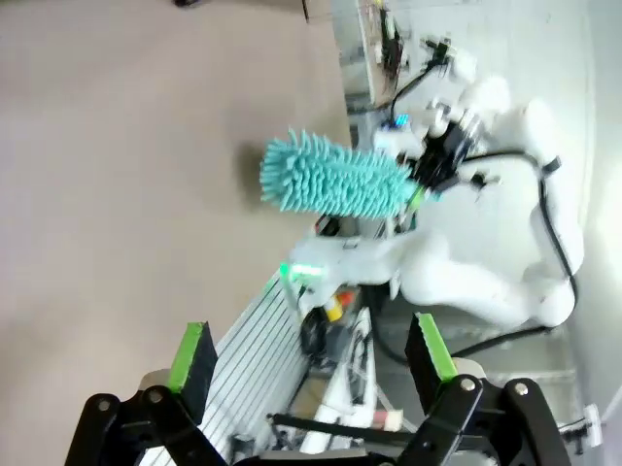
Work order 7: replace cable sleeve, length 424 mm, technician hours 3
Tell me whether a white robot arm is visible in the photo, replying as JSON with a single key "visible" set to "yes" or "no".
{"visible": "yes"}
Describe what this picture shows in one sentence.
Past the green-tipped fingers of a black gripper, a white robot arm with black cables holds a fluffy teal duster over a plain beige surface, with assorted clutter nearby.
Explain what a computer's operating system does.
An operating system manages a computer's hardware and lets other programs run on it.
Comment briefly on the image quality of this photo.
The photo is somewhat soft and low in detail, with the pale areas on the right looking very bright.
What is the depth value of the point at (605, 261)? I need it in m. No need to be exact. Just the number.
2.70
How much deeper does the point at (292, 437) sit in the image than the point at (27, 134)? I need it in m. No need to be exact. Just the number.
0.60
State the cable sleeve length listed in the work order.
The cable sleeve length is listed as 424 mm.
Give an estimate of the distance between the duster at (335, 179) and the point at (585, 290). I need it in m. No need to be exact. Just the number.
4.00
